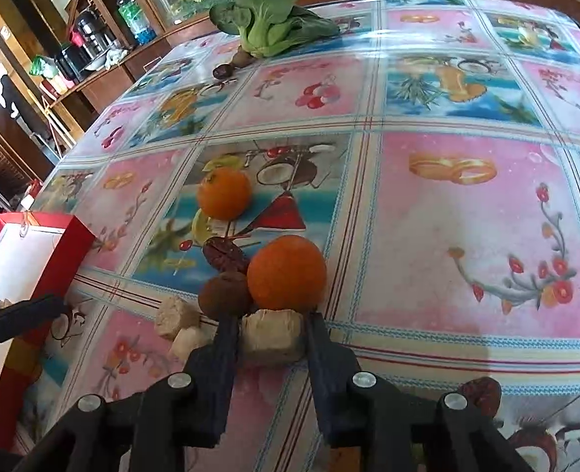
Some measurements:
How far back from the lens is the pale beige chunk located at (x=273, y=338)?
10.8 centimeters
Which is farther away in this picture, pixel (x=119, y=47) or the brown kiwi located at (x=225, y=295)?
Pixel (x=119, y=47)
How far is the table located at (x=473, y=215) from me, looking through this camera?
13.1 centimeters
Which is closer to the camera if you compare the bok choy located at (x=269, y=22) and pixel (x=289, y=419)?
Pixel (x=289, y=419)
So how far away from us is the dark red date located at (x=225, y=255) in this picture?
14.6 centimeters
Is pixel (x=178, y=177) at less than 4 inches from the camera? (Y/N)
N
